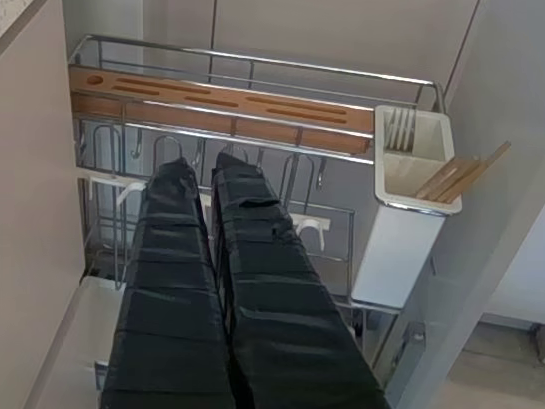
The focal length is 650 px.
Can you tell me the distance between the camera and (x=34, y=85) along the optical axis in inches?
17.32

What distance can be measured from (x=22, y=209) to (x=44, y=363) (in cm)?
19.3

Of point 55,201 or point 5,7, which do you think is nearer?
point 5,7

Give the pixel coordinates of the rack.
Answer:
(254, 61)

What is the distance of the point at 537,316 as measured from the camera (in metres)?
1.154

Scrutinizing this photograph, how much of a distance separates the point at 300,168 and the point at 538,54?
0.821ft

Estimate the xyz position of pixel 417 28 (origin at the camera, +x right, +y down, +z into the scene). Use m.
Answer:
(0.171, -0.217, 0.857)

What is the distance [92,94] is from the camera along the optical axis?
0.711m

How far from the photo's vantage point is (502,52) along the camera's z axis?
0.693 metres

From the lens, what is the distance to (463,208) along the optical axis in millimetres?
656

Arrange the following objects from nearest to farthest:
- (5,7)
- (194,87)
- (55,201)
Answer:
(5,7) → (55,201) → (194,87)

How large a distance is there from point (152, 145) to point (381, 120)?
25.0 centimetres

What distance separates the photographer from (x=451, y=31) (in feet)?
2.807

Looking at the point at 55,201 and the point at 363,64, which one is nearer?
the point at 55,201

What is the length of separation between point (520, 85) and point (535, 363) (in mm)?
737

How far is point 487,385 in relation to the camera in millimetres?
1162

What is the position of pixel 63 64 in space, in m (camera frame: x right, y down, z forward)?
(-0.166, -0.111, 0.495)

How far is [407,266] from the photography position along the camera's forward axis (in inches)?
26.79
